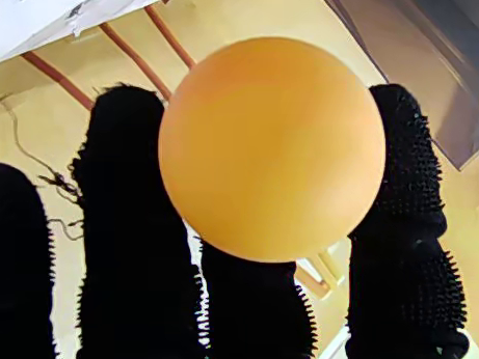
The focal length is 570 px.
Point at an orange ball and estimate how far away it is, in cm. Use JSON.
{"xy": [273, 143], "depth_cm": 8.4}
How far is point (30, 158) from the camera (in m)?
0.521
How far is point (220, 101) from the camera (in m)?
0.084
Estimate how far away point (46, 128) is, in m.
0.539
